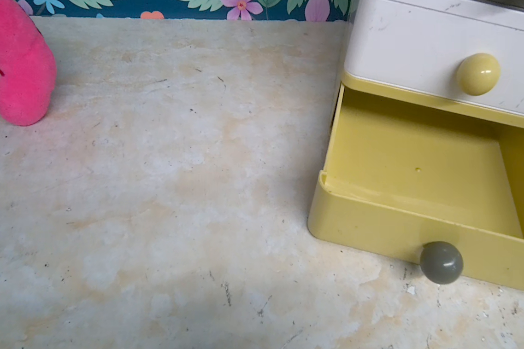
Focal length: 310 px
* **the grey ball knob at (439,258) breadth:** 28 millimeters
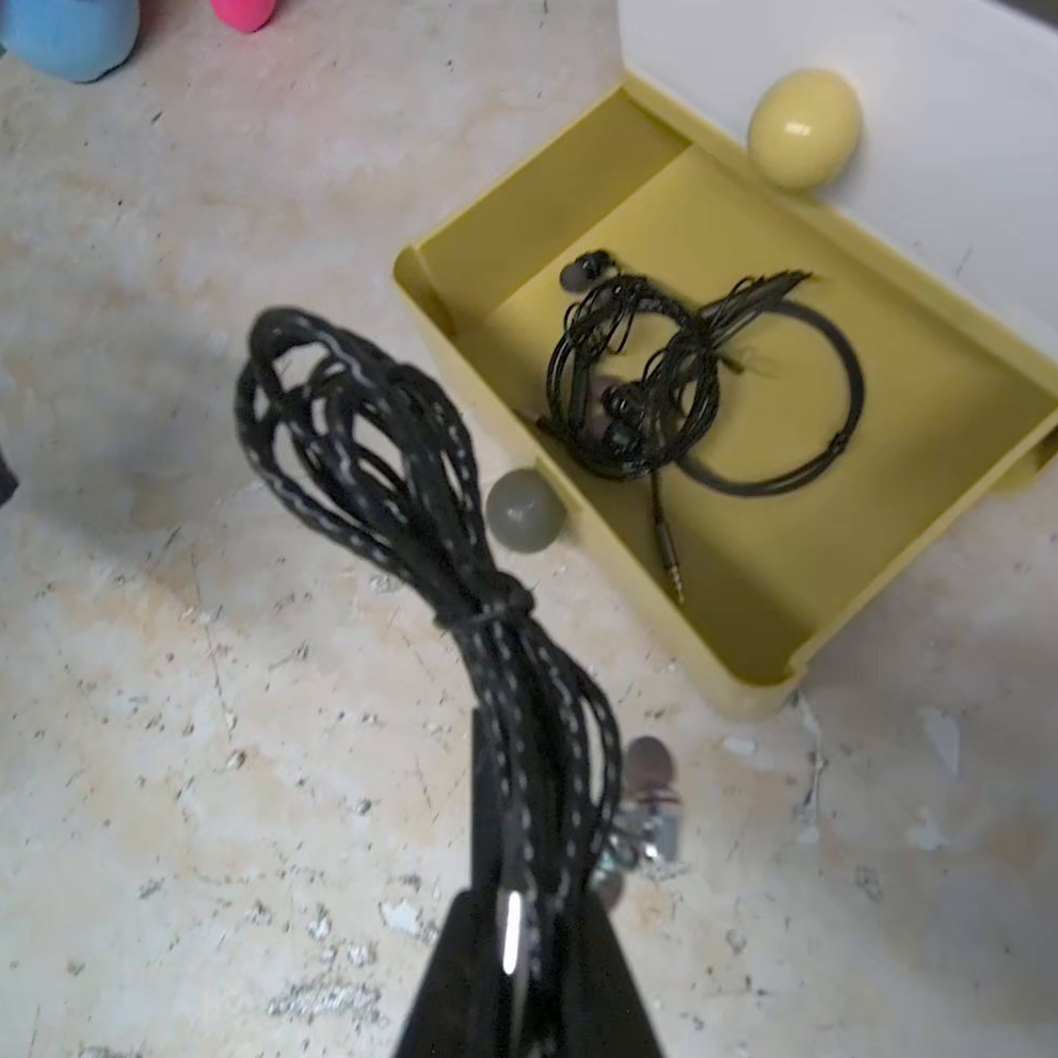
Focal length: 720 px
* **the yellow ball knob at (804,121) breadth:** 27 millimeters
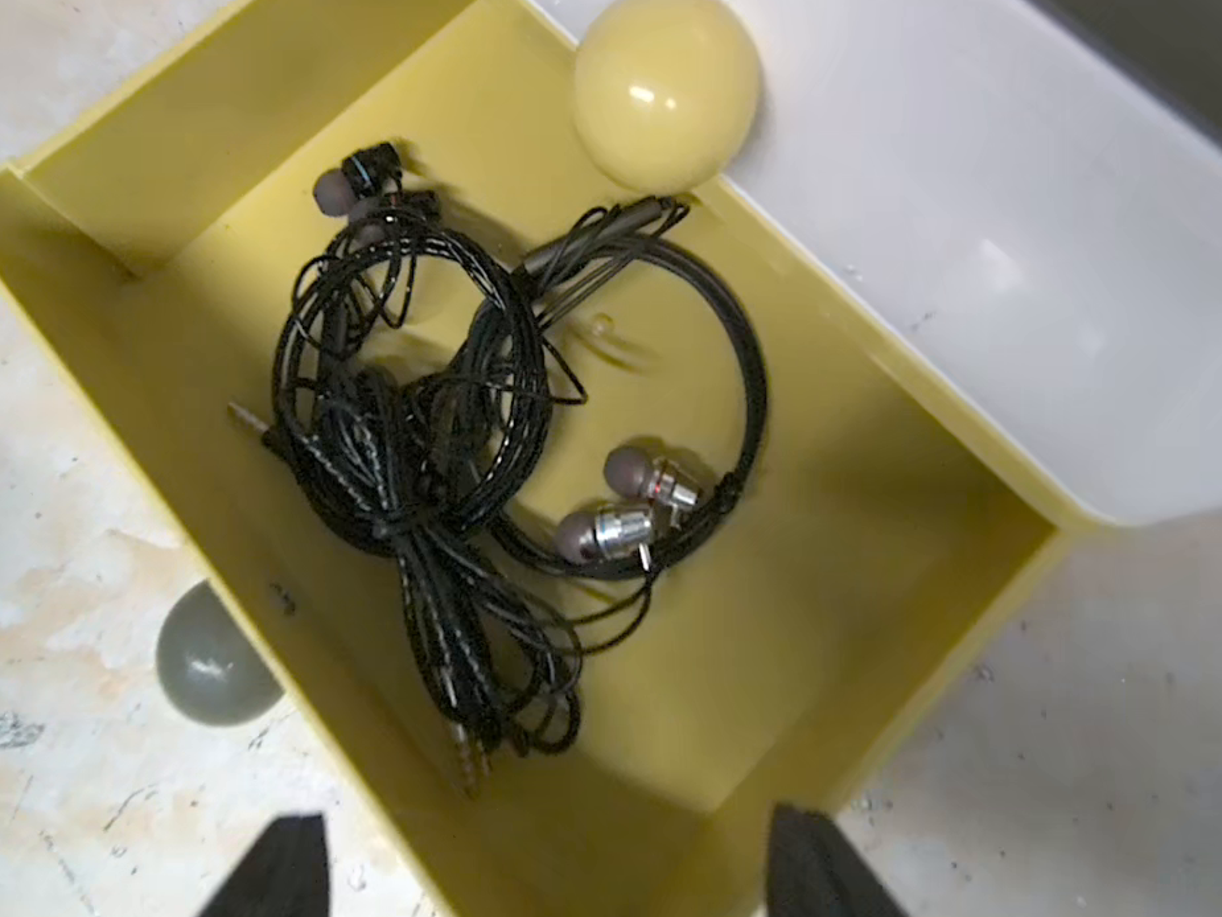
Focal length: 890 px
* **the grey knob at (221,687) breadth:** 19 millimeters
